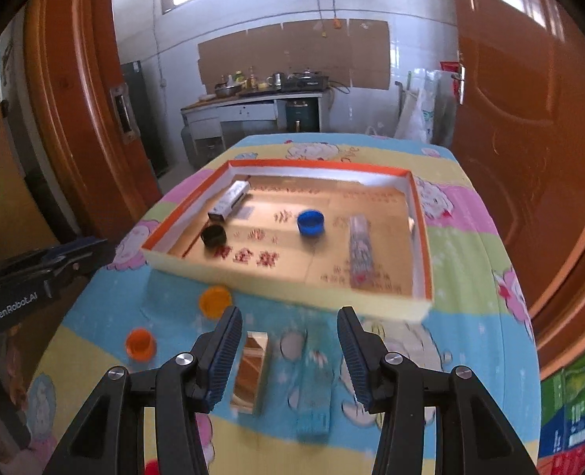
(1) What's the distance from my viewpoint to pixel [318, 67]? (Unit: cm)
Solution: 171.6 cm.
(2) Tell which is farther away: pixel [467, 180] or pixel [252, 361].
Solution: Pixel [467, 180].
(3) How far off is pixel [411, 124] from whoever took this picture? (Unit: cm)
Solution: 122.0 cm.
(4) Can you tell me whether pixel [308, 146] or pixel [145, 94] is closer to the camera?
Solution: Pixel [308, 146].
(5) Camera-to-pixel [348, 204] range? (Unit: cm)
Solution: 30.4 cm.
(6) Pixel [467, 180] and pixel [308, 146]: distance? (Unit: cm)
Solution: 33.4 cm.
